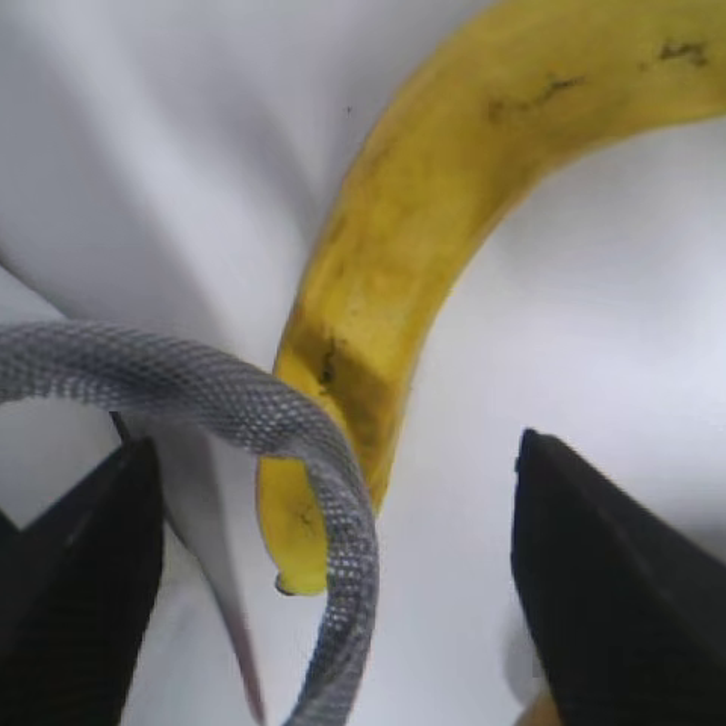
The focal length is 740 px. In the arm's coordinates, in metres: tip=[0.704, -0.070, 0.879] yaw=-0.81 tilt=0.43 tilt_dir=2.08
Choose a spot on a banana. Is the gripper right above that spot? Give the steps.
Banana: at (545, 82)
Going straight down, the gripper lands at: (460, 335)
Error right in the picture ~ 0.021 m
Error up in the picture ~ 0.063 m
Picture right, in the arm's axes = (cos(yaw), sin(yaw)) = (cos(-0.81), sin(-0.81)) = (0.689, -0.724)
Picture up, in the arm's axes = (-sin(yaw), cos(yaw)) = (0.724, 0.689)
Move = error right * picture right + error up * picture up = 0.021 * (0.689, -0.724) + 0.063 * (0.724, 0.689) = (0.060, 0.028) m
Target = tip + move = (0.704, -0.070) + (0.060, 0.028) = (0.764, -0.042) m
Length of the move = sqrt(0.060**2 + 0.028**2) = 0.066 m
Lined up (within 0.02 m)? 0.066 >= 0.02, so no
